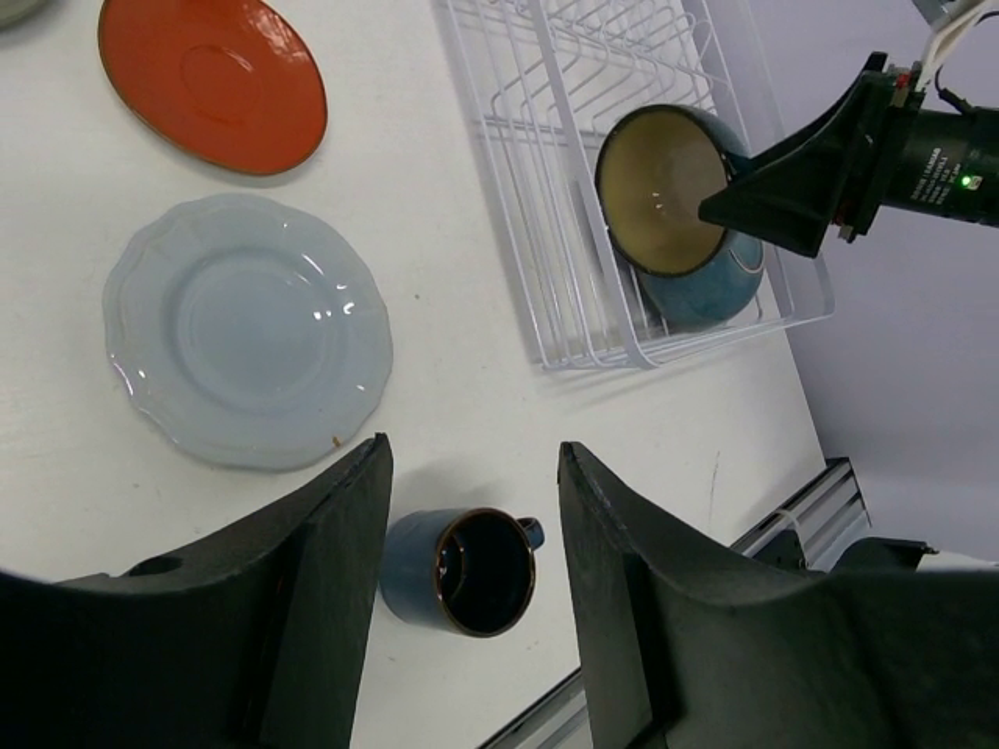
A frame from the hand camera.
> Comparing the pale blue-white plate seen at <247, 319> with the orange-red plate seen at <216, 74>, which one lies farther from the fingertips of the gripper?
orange-red plate
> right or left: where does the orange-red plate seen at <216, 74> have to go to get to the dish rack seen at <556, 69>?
right
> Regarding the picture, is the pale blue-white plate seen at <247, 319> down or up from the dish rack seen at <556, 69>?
down
